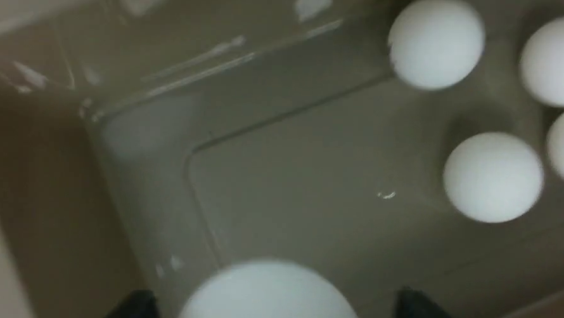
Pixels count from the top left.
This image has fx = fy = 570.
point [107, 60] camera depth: 223 mm.
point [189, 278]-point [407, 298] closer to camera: Point [407, 298].
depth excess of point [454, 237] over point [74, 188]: 52 mm.
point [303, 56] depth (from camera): 268 mm.
